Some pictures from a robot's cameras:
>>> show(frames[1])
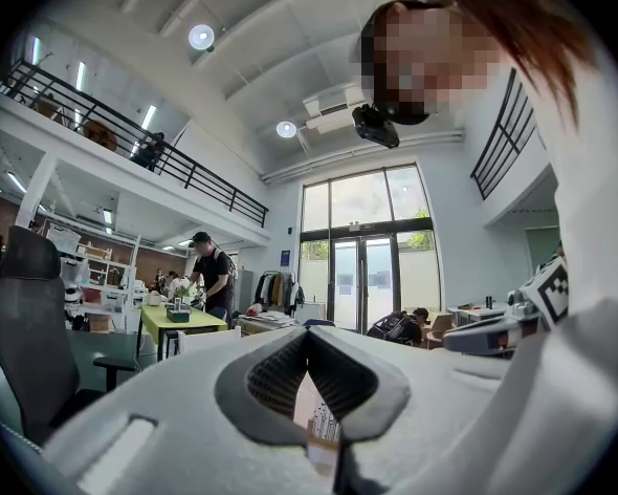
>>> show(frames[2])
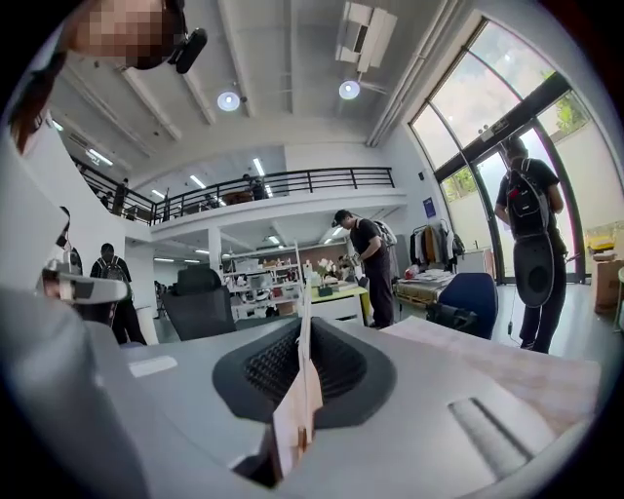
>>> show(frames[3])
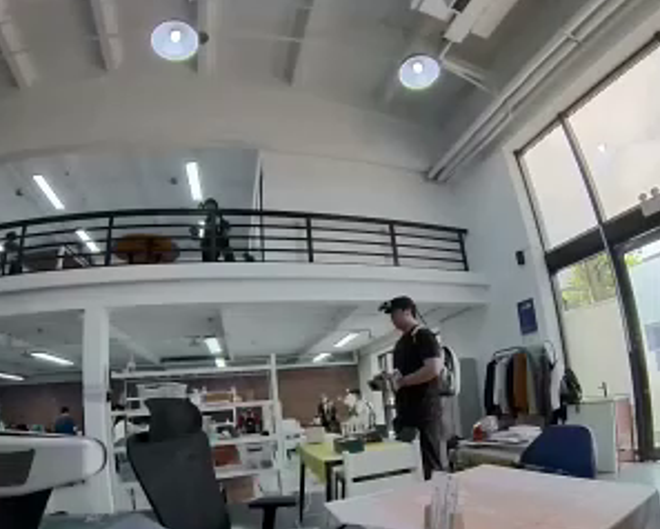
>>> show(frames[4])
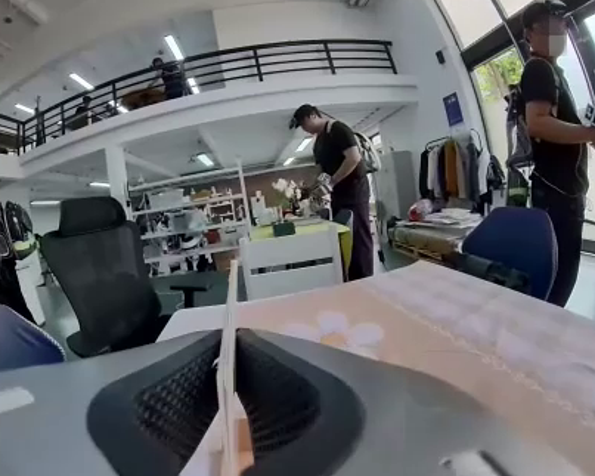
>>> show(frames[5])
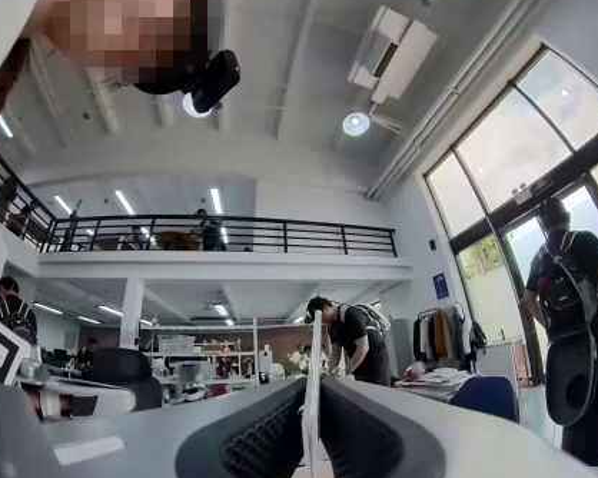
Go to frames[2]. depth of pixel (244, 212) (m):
3.41
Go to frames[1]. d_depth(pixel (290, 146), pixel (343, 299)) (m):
1.15
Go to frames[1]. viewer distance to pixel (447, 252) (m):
2.75
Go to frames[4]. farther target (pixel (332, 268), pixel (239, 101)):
pixel (239, 101)
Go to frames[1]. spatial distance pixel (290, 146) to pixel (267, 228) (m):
2.98
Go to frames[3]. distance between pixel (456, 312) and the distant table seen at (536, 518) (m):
5.30
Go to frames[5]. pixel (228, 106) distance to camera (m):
4.62
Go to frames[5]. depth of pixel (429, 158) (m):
4.01
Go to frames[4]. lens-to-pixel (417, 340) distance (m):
0.34
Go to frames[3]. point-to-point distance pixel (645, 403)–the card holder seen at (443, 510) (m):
3.83
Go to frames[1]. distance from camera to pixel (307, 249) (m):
4.59
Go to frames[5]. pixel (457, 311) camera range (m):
2.77
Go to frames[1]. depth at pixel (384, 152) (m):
3.83
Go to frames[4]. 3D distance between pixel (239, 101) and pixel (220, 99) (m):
0.30
